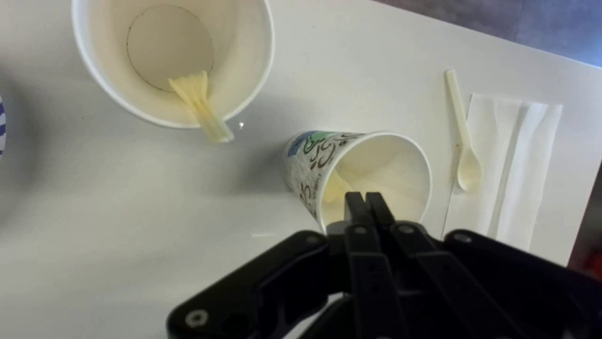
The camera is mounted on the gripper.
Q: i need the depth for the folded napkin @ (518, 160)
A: Estimated at 17.1 in.
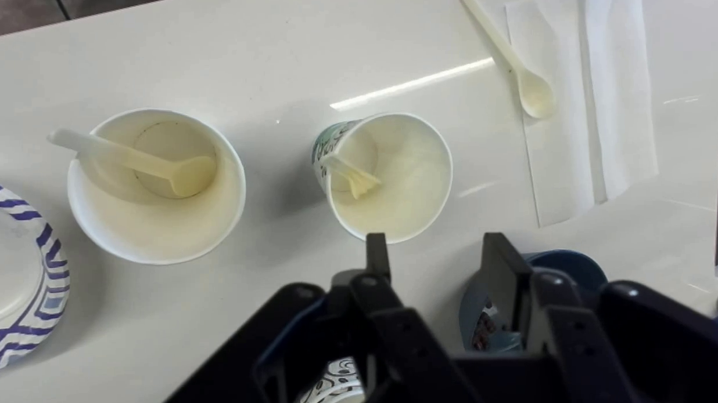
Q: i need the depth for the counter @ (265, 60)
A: Estimated at 13.3 in.
